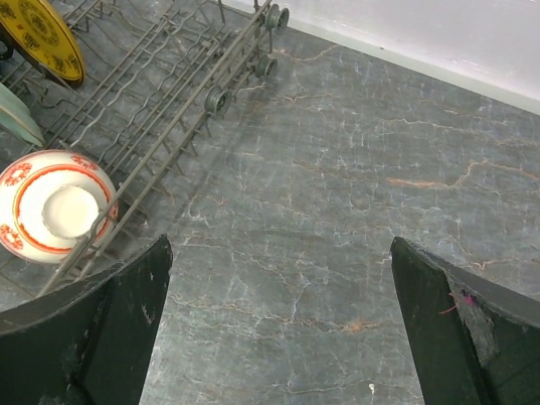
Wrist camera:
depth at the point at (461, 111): 479 mm.
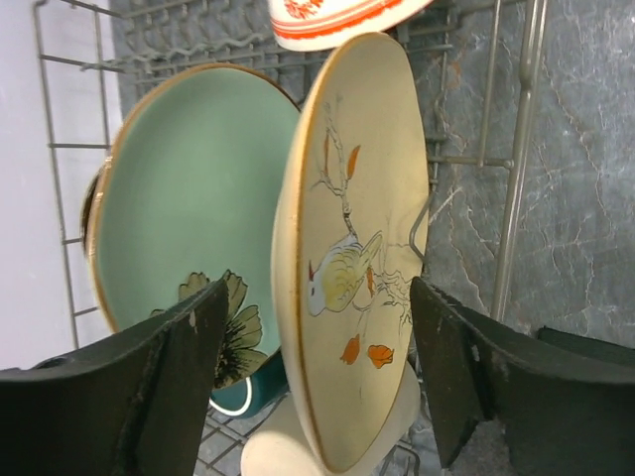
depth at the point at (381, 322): 253 mm.
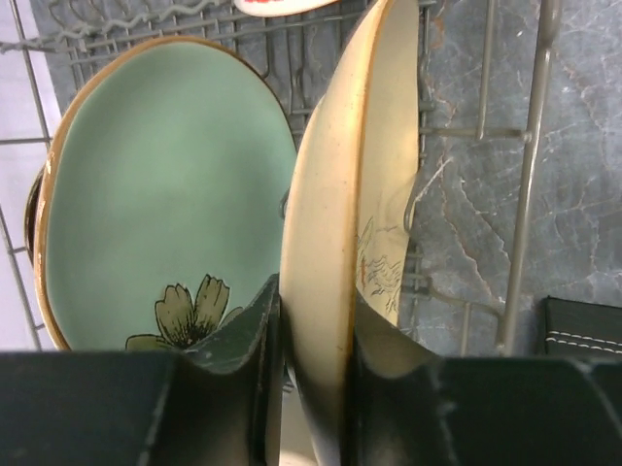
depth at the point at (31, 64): 408 mm.
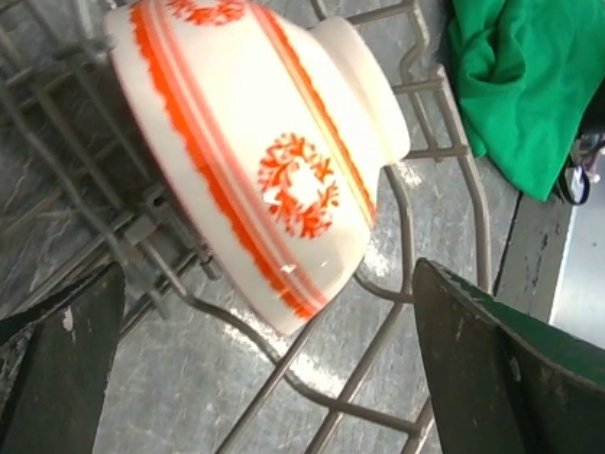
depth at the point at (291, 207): 136 mm.
